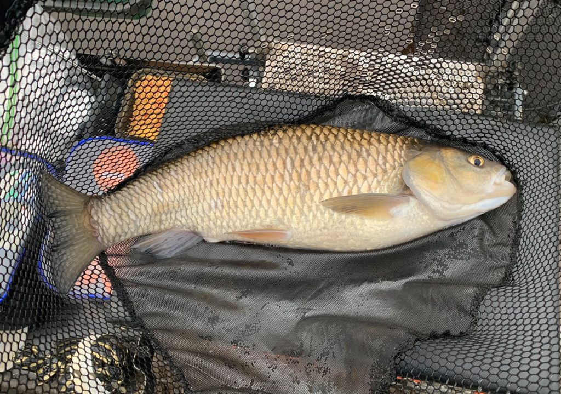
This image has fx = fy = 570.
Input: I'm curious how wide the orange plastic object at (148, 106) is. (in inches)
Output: The orange plastic object at (148, 106) is roughly 1.5 in across.
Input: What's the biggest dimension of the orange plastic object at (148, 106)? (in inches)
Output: The physical length of the orange plastic object at (148, 106) comes to roughly 3.0 in.
